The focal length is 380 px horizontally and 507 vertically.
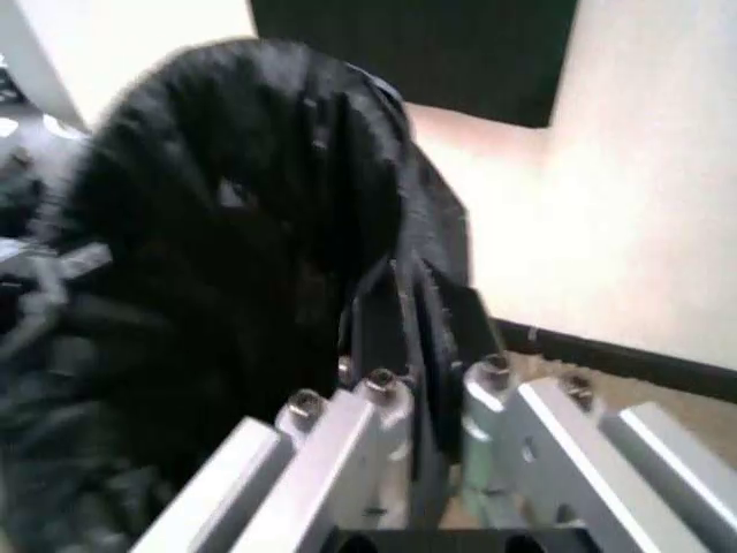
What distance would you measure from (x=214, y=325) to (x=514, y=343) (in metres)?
0.521

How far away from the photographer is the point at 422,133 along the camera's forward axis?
1.540ft

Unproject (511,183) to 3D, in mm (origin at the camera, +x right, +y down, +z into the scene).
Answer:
(187, -88, 470)

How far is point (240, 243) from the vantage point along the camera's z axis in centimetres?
25.7

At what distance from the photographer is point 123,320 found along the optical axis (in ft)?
0.793

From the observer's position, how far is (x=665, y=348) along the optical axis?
1.794 feet

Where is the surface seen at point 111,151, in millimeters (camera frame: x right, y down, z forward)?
(-157, -58, 228)

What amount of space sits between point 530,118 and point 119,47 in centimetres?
55.9

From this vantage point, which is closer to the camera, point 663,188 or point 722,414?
point 663,188

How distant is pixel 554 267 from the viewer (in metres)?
0.526

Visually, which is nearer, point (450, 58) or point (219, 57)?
point (219, 57)

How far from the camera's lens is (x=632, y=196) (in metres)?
0.429

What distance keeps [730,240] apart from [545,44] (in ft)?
1.016

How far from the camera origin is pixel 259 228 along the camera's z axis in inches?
9.91

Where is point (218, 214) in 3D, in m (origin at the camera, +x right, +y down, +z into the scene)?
(-0.098, -0.031, 0.250)

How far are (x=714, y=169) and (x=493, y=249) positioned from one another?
24.5 cm

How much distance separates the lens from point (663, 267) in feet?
1.544

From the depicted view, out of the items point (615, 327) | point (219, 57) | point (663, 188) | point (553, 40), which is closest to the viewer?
point (219, 57)

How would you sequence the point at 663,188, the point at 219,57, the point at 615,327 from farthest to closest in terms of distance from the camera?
the point at 615,327 → the point at 663,188 → the point at 219,57

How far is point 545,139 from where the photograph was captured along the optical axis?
42.5cm

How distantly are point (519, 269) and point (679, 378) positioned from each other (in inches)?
11.41

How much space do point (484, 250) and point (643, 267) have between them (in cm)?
20.1

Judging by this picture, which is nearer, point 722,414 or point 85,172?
point 85,172
